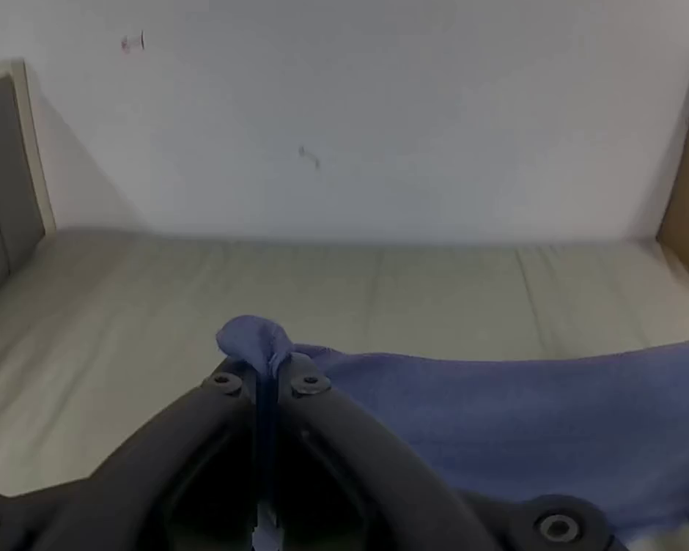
Guess how far the spot at (371, 448) is from the lens. Give it in cm. Return JSON. Answer: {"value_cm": 8}
If you measured straight from the spot at (591, 0) to the spot at (126, 79) with a ruler, what would you get? Give it in cm. Return JSON. Answer: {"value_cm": 93}
How far off is the spot at (592, 70) from whoever took this picture? Give it in cm. Return JSON. Answer: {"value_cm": 68}
Work out how far the spot at (468, 181) is from the camera's viewpoint. Give it in cm. Return JSON. Answer: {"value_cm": 80}
depth from camera for the spot at (591, 0)
Give it in cm. Return JSON. Answer: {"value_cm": 60}
What is the distance between the camera and the spot at (340, 57)? Give it in cm. Return JSON. Answer: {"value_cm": 65}
Given 30 centimeters, is the spot at (419, 2) nearer the camera than that? Return JSON. Answer: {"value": false}
What depth would a depth sensor at the camera report for the spot at (126, 79)? Give it in cm. Return JSON. Answer: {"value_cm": 64}
